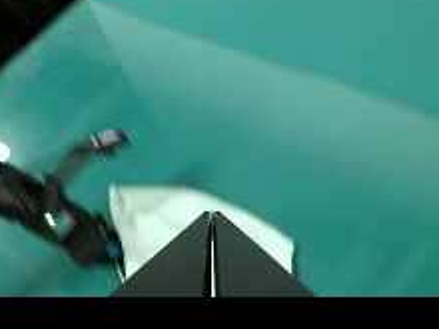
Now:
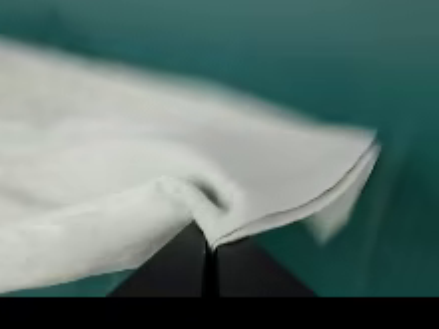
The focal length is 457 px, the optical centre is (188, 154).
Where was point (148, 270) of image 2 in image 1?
on the gripper
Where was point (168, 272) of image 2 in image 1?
on the gripper
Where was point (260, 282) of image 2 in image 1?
on the gripper
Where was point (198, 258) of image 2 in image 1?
on the gripper
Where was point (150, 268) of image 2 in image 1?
on the gripper
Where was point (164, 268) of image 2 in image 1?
on the gripper
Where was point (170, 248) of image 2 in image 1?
on the gripper
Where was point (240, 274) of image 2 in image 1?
on the gripper
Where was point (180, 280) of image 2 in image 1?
on the gripper
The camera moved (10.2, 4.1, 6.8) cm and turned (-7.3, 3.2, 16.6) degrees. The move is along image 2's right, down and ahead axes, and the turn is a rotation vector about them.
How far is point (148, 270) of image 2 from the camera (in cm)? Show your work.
Match in image 1: it moves with the camera, so can't triangulate
Depth by eye ≈ 11.8 cm
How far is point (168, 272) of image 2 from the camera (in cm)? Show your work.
Match in image 1: it moves with the camera, so can't triangulate
Depth by eye ≈ 11.7 cm
